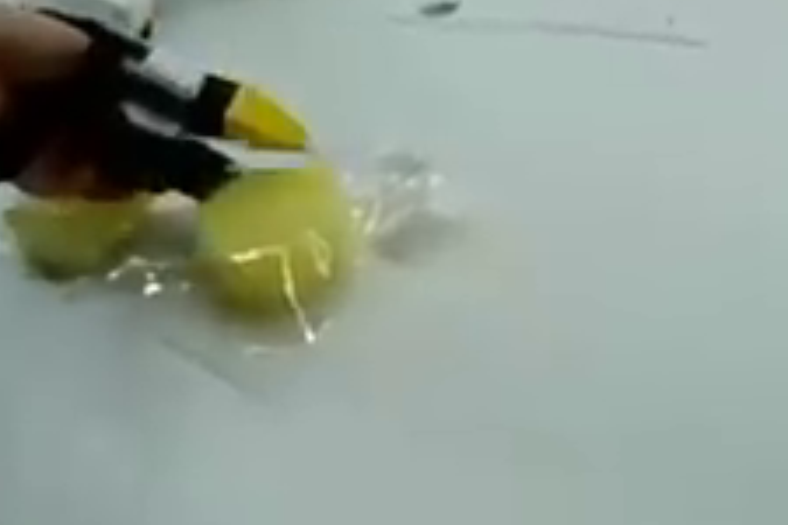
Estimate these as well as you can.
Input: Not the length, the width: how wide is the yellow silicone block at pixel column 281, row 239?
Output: around 77 millimetres
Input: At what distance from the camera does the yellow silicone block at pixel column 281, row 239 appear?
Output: around 334 millimetres
